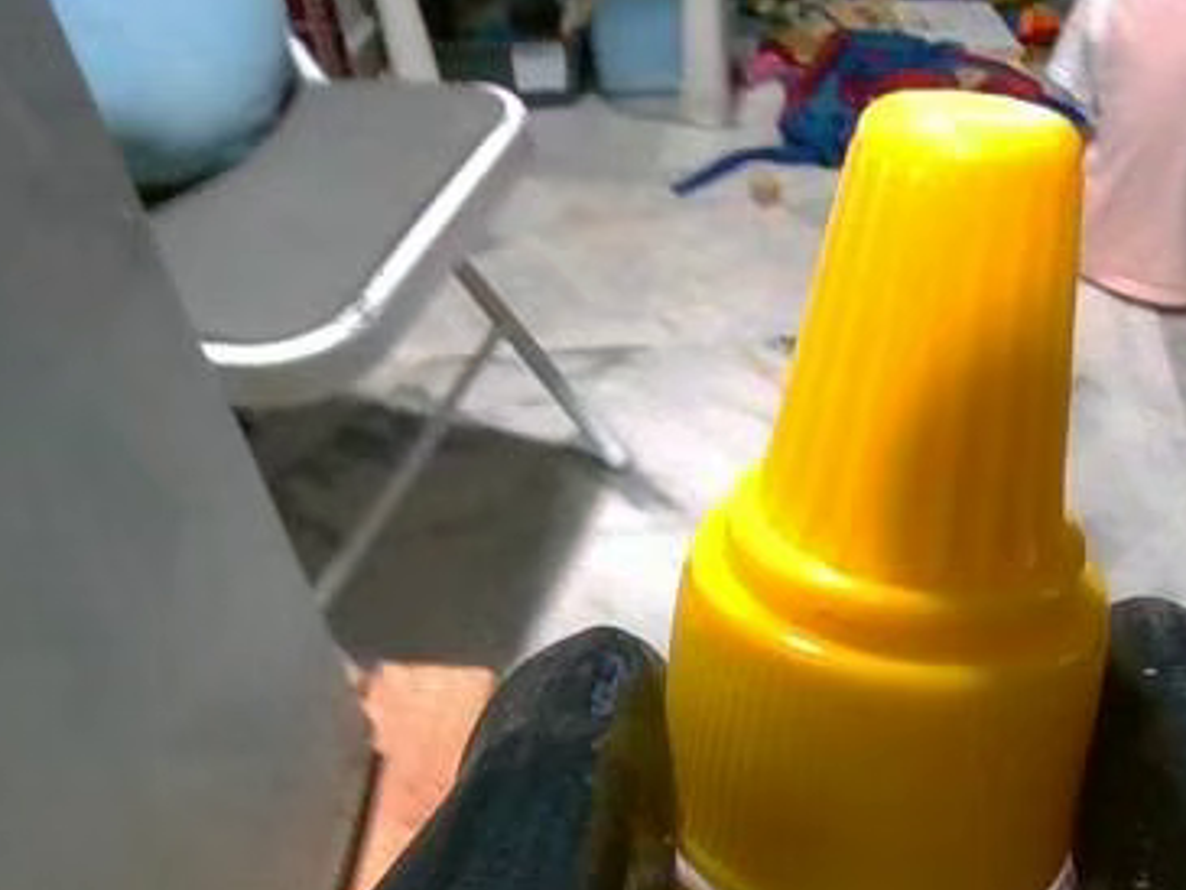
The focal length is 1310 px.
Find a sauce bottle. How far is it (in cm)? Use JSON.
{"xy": [888, 612], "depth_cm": 7.2}
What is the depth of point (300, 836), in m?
0.707
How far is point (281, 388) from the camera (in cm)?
79.5
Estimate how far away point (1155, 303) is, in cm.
143.7
